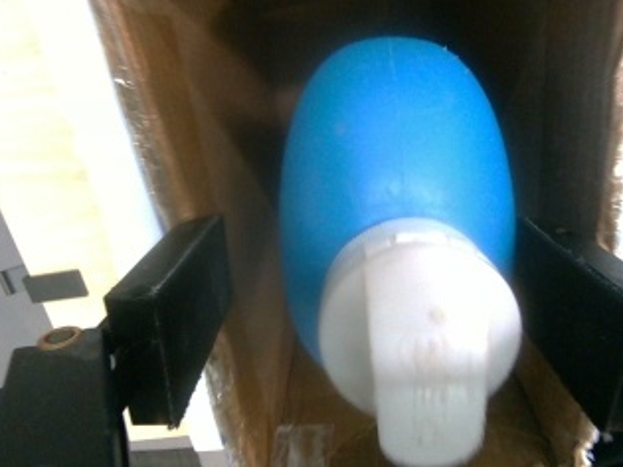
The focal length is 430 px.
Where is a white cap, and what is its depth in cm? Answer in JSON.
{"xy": [420, 325], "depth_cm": 5.3}
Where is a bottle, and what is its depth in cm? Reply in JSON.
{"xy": [398, 212], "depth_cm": 6.9}
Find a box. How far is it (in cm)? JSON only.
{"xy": [216, 54], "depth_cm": 13.6}
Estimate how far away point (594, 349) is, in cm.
7.2
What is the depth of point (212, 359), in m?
0.095
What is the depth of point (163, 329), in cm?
6.7
